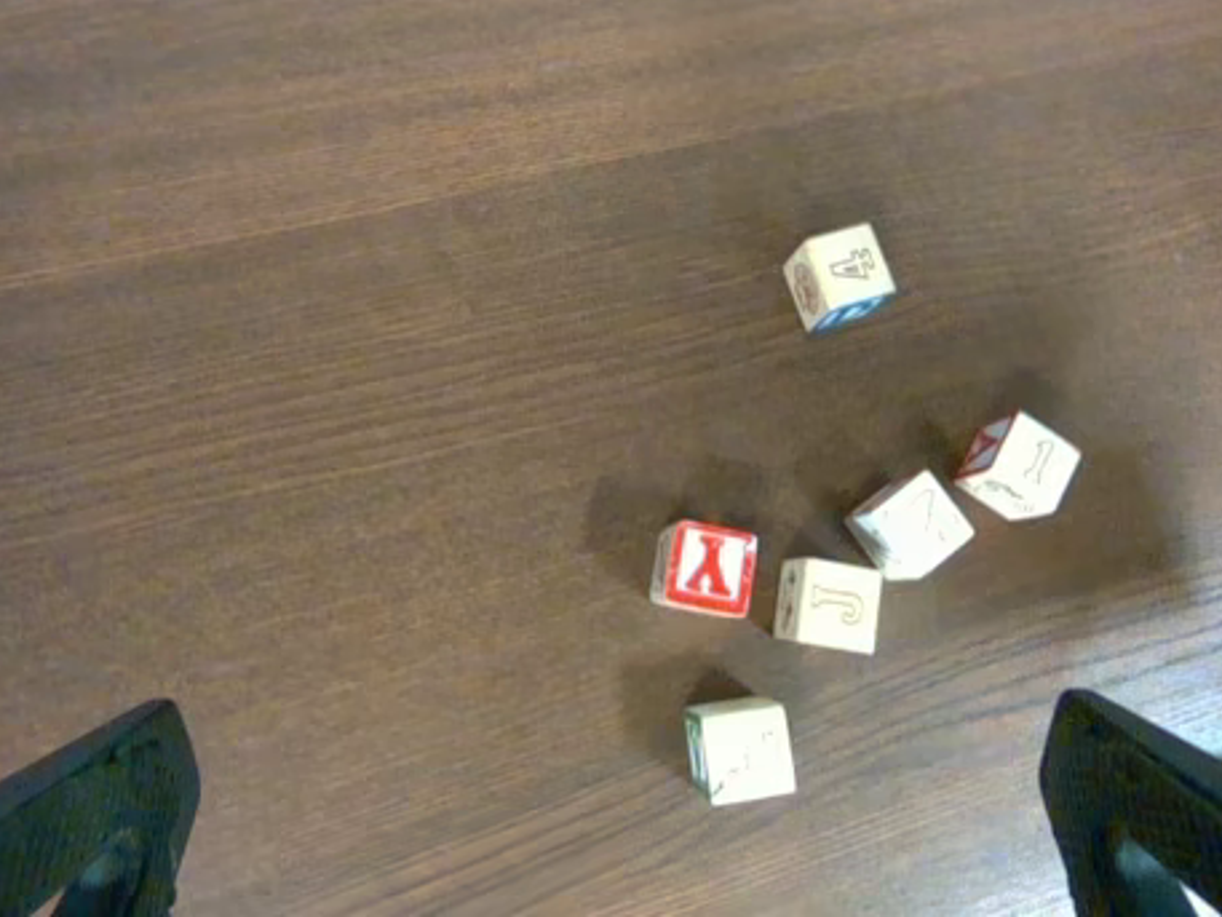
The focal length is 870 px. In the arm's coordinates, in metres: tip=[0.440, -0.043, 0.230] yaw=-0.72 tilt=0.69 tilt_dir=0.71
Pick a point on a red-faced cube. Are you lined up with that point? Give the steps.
Red-faced cube: pixel (704, 568)
Spot straight below the gripper: (546, 669)
Error right in the picture ≈ 0.054 m
Error up in the picture ≈ 0.037 m
Picture right, in the arm's axes = (cos(yaw), sin(yaw)) = (cos(-0.72), sin(-0.72)) = (0.752, -0.659)
Picture up, in the arm's axes = (-sin(yaw), cos(yaw)) = (0.659, 0.752)
Move = error right × picture right + error up × picture up = 0.054 × (0.752, -0.659) + 0.037 × (0.659, 0.752) = (0.065, -0.008) m
New position = tip + move = (0.440, -0.043) + (0.065, -0.008) = (0.505, -0.051) m
Length of the move = √(0.065² + (-0.008)²) = 0.065 m
Lined up (within 0.02 m)? 0.065 ≥ 0.02, so no
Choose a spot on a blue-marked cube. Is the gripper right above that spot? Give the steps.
Blue-marked cube: pixel (832, 271)
Spot straight below the gripper: (546, 669)
Error right in the picture ≈ 0.106 m
Error up in the picture ≈ 0.155 m
Picture right, in the arm's axes = (cos(yaw), sin(yaw)) = (cos(-0.72), sin(-0.72)) = (0.752, -0.659)
Picture up, in the arm's axes = (-sin(yaw), cos(yaw)) = (0.659, 0.752)
Move = error right × picture right + error up × picture up = 0.106 × (0.752, -0.659) + 0.155 × (0.659, 0.752) = (0.182, 0.047) m
New position = tip + move = (0.440, -0.043) + (0.182, 0.047) = (0.622, 0.004) m
Length of the move = √(0.182² + 0.047²) = 0.188 m
Lined up (within 0.02 m)? 0.188 ≥ 0.02, so no
